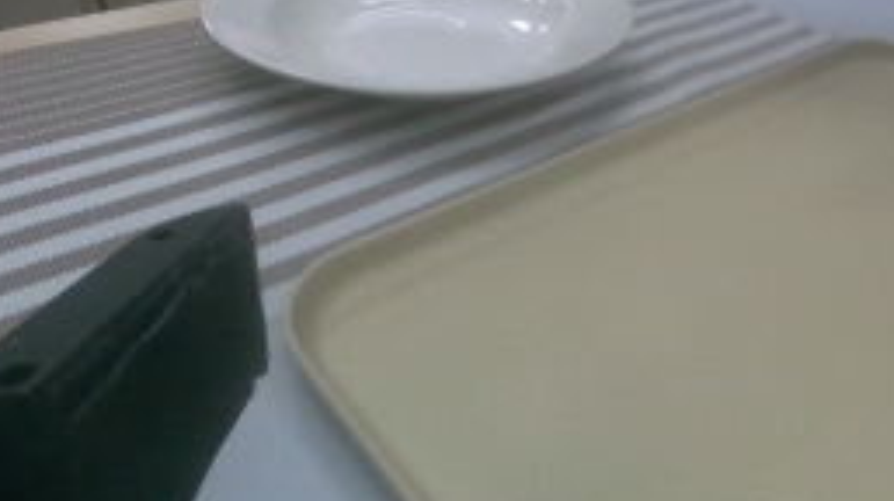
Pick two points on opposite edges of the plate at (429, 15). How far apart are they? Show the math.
Actual size: about 20.4 cm
Edges: (203, 13), (631, 13)
Size in the image = 631 - 203 = 428 px
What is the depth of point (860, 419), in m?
0.22
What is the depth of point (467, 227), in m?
0.28
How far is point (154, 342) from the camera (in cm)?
6.8
